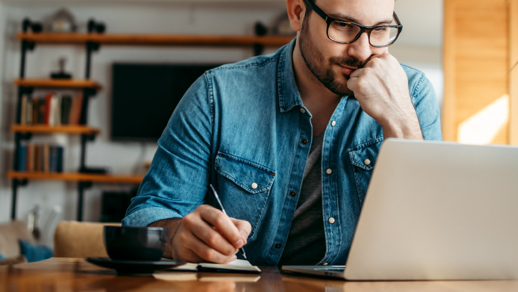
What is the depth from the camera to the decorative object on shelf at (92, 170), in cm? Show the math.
Edges: (79, 170), (109, 171)
True size across the line of sight ≈ 23.6 cm
Size in pixels = √((109 - 79)² + (171 - 170)²) = 30 px
Focal length ≈ 650 px
Depth = focal length · true size / size in pixels = 650 · 23.6 / 30 = 511.3 cm
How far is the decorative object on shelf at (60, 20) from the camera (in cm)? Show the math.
Edges: (42, 22), (77, 22)
True size across the line of sight ≈ 27.6 cm
Size in pixels = 77 - 42 = 35 px
Depth = focal length · true size / size in pixels = 650 · 27.6 / 35 = 512.6 cm
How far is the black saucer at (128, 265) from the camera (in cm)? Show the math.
Edges: (85, 260), (183, 263)
True size across the line of sight ≈ 11.1 cm
Size in pixels = √((183 - 85)² + (263 - 260)²) = 98 px
Depth = focal length · true size / size in pixels = 650 · 11.1 / 98 = 73.6 cm
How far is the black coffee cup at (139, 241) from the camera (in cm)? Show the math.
Edges: (103, 242), (166, 243)
True size across the line of sight ≈ 7.0 cm
Size in pixels = √((166 - 103)² + (243 - 242)²) = 63 px
Depth = focal length · true size / size in pixels = 650 · 7.0 / 63 = 72.2 cm
